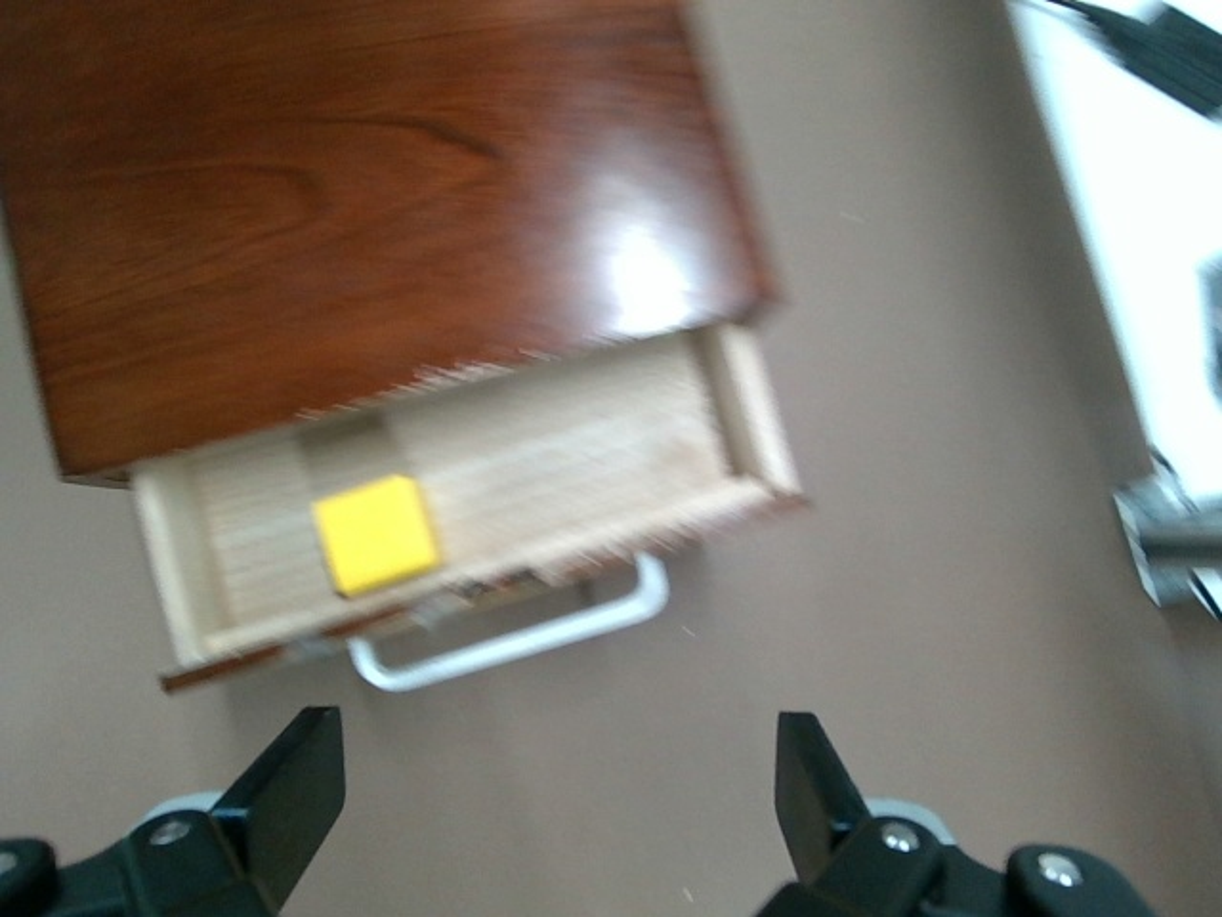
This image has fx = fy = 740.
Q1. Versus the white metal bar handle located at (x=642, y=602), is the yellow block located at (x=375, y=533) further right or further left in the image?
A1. left

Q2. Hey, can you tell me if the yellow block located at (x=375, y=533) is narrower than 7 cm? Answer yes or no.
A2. yes

